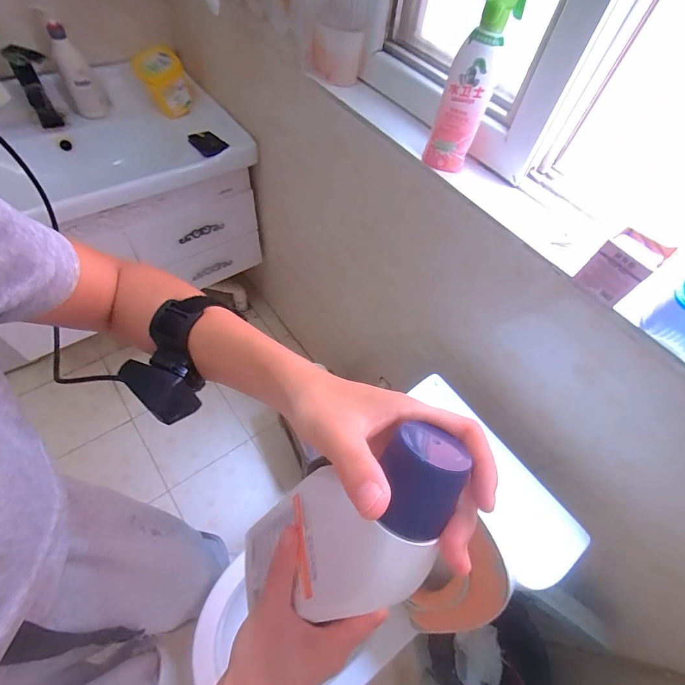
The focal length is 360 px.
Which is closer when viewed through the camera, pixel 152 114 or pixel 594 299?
pixel 594 299

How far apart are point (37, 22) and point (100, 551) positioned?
116.9 cm

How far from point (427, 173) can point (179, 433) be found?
1.172 meters

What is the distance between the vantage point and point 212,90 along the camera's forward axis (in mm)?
1055

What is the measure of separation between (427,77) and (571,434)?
666mm

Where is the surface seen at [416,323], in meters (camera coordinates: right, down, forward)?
(0.161, -0.041, 0.775)

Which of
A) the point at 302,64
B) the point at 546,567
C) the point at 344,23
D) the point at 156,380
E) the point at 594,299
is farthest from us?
the point at 302,64

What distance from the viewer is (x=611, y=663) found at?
763 millimetres

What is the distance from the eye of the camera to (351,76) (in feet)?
2.332

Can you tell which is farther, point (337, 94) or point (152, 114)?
point (152, 114)

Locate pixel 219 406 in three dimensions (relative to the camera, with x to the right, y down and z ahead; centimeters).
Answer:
(-45.6, 24.0, 134.6)

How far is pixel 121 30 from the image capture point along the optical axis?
1.021 metres

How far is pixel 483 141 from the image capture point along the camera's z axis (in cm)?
57.5

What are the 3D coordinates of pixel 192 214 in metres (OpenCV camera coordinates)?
(-0.434, -0.370, 1.064)

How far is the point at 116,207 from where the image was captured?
972mm

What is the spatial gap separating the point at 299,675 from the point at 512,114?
0.704 m

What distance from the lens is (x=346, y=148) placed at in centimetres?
75.2

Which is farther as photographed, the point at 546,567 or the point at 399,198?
the point at 399,198

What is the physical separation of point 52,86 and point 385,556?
141.2cm

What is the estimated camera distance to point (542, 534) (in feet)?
1.765

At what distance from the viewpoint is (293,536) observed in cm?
24.3

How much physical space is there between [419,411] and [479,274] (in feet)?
1.590

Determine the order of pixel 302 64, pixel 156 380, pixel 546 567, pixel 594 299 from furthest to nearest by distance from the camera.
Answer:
1. pixel 302 64
2. pixel 546 567
3. pixel 594 299
4. pixel 156 380
